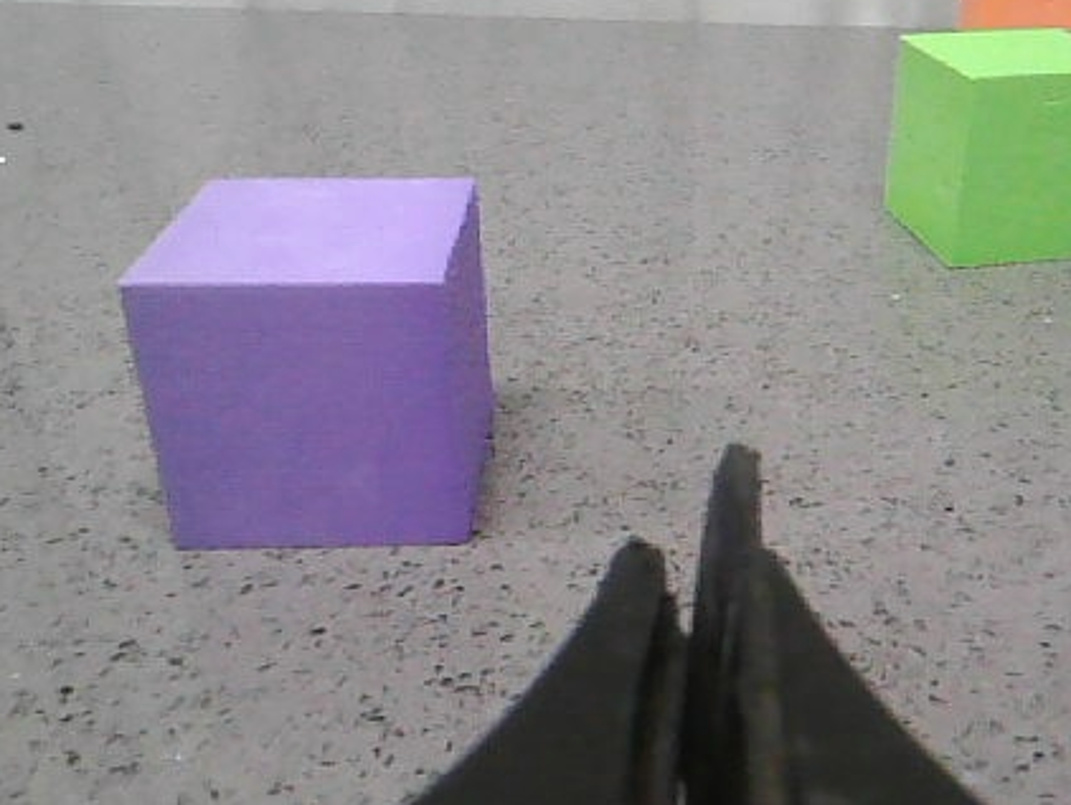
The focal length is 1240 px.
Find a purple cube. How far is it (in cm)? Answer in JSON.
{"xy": [305, 313], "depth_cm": 23.4}
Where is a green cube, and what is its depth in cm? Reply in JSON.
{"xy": [1016, 140], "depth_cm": 38.4}
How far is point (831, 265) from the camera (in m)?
0.400
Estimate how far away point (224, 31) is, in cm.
68.4
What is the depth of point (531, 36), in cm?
69.0
